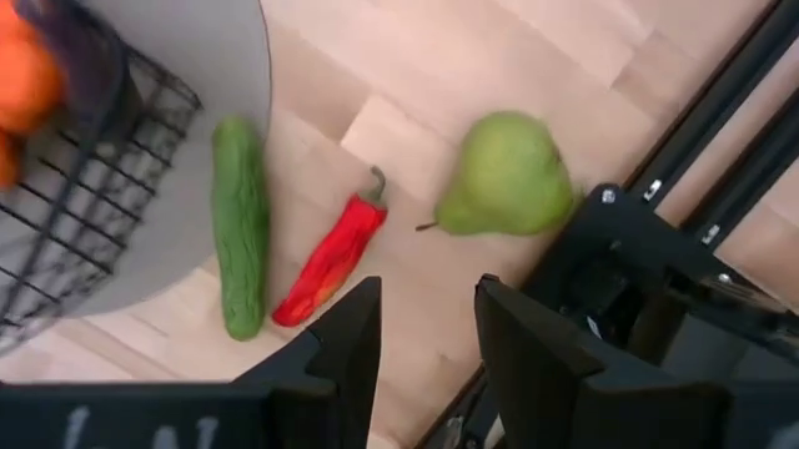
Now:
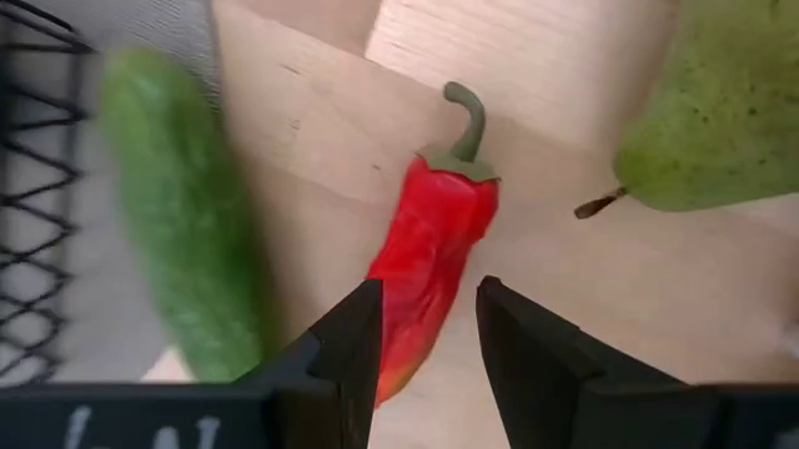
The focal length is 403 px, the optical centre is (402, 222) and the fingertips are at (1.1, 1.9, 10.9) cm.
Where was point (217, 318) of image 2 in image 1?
[246, 249]
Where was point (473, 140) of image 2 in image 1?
[379, 191]
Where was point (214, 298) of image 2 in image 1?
[247, 240]
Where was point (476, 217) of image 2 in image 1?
[374, 225]
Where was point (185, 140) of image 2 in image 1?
[253, 164]
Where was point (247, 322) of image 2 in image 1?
[258, 254]
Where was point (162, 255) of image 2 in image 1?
[229, 215]
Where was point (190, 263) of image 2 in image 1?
[241, 221]
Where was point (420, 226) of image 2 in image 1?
[351, 225]
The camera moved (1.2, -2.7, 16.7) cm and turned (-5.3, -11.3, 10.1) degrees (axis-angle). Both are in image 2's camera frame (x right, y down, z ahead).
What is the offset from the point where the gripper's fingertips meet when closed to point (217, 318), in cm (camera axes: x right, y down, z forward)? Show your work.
Same point in image 1: (246, 249)
Lens distortion: small
Corrected for the turn = (246, 249) rotated by (5.3, 11.3, -10.1) degrees = (336, 230)
Parallax in x = 336 − 217 = 119 px
Pixels from centre = 336 − 402 = -66 px
Depth = (focal length × move right − pixels from centre × move ahead) / parallax = (403 × 1.2 − (-66) × 16.7) / 119 = (483.6 − (-1102.2)) / 119 = 1585.8 / 119 = 13.3 cm
Right of the camera = (x − centre x) × depth / focal length = (217 − 402) × 13.3 / 403 = -6.1 cm
Down from the camera = (y − centre y) × depth / focal length = (318 − 222) × 13.3 / 403 = 3.2 cm
Offset = (right, down, depth) − fingertips = (-6.1, 3.2, 13.3) − (1.1, 1.9, 10.9) = (-7.2, 1.3, 2.4) cm
If I closed now, would that point be between the fingertips? no
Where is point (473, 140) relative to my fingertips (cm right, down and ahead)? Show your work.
Same point in image 1: (379, 191)
Lens distortion: small, but there's too little parallax to triangulate reliably
Depth by eye ≈ 12.7 cm
Right of the camera = (x − centre x) × depth / focal length = (473 − 402) × 12.7 / 403 = 2.2 cm
Down from the camera = (y − centre y) × depth / focal length = (140 − 222) × 12.7 / 403 = -2.6 cm
Offset = (right, down, depth) − fingertips = (2.2, -2.6, 12.7) − (1.1, 1.9, 10.9) = (1.1, -4.5, 1.8) cm
If I closed now, would that point be between the fingertips? no
